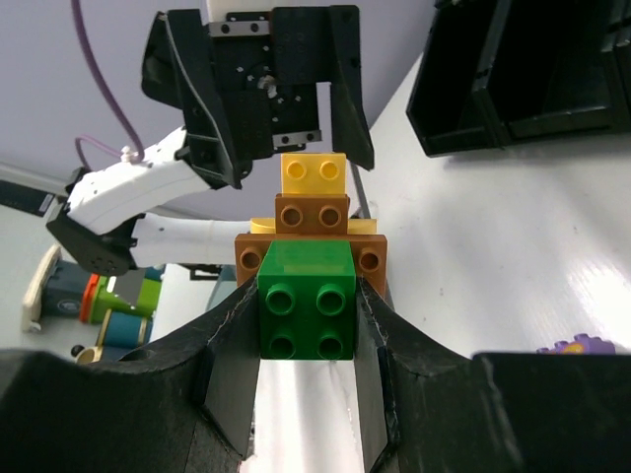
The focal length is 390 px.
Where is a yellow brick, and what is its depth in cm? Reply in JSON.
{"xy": [308, 172], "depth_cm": 18.5}
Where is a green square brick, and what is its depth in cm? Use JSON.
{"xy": [306, 280], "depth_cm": 12.3}
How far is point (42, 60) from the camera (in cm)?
62.4
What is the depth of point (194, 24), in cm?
23.8
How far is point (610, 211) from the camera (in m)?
0.30
